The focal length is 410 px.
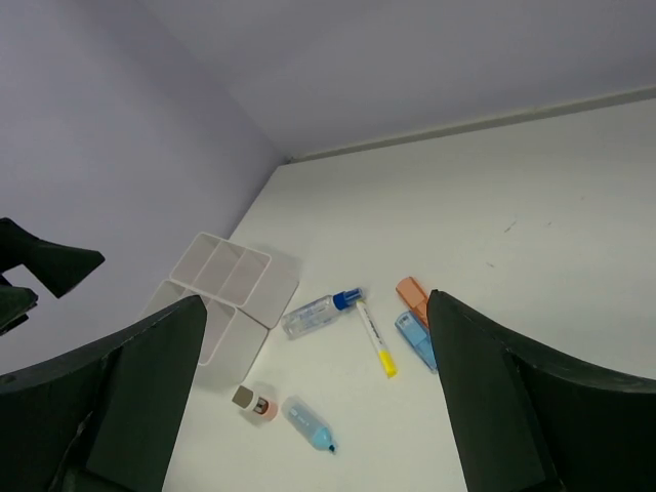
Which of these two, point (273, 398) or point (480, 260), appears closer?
point (480, 260)

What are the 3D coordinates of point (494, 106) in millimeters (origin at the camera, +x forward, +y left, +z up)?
(627, -257, 223)

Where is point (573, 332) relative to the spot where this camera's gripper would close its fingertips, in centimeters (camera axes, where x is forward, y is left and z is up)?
(21.2, -22.4, -5.6)

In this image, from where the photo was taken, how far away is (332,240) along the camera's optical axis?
68.2cm

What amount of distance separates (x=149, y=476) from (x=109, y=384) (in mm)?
35

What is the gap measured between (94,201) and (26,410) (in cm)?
82.6

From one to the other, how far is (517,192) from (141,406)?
501mm

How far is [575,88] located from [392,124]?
31.6cm

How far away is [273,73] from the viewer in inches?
31.82

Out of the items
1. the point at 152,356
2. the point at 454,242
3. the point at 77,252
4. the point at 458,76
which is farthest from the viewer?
the point at 458,76

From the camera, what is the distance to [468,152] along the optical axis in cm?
60.3

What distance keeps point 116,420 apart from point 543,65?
625 millimetres

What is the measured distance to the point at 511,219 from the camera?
0.478 m

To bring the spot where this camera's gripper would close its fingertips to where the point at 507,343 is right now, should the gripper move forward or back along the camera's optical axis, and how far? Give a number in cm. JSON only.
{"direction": "back", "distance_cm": 5.7}

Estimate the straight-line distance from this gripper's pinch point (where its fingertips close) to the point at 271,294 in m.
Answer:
0.490

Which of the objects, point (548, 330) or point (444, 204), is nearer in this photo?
point (548, 330)

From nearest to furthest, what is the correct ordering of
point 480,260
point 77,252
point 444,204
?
point 77,252 → point 480,260 → point 444,204

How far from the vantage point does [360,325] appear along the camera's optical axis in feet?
1.730

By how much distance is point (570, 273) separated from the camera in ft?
1.298

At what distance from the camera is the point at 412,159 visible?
0.683 meters

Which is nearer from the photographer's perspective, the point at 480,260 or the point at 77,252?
the point at 77,252

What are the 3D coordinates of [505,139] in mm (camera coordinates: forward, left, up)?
(571, -249, 155)

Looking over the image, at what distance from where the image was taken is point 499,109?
62.6 centimetres

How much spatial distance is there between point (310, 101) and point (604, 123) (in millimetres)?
533

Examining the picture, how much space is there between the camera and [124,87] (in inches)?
31.39

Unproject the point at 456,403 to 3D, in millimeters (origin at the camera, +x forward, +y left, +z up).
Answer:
(118, -37, -45)

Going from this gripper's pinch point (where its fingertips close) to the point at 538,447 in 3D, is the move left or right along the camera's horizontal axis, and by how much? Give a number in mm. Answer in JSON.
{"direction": "right", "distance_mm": 42}
